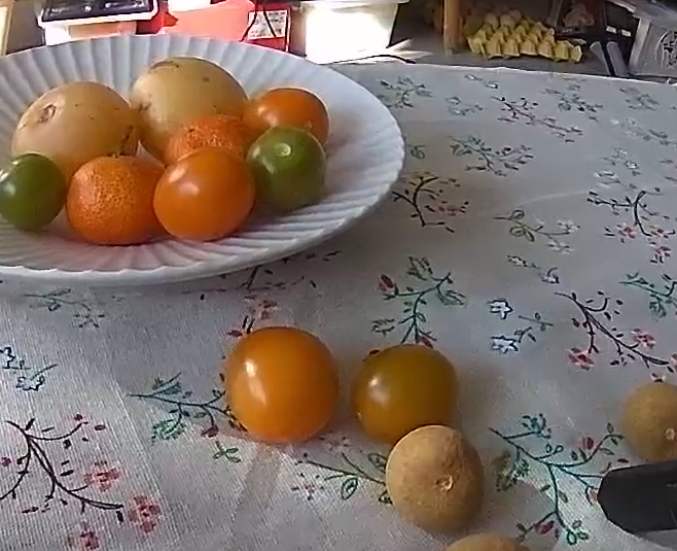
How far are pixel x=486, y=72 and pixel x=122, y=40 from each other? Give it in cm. roughly 23 centimetres
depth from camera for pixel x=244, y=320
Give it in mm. 243 millimetres.
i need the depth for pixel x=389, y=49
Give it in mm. Approximately 1404 millimetres.
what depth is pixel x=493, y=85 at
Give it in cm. Pixel x=493, y=85 sits about 46 centimetres away.
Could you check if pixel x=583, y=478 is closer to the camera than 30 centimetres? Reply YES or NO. YES
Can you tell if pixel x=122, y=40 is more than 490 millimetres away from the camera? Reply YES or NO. NO
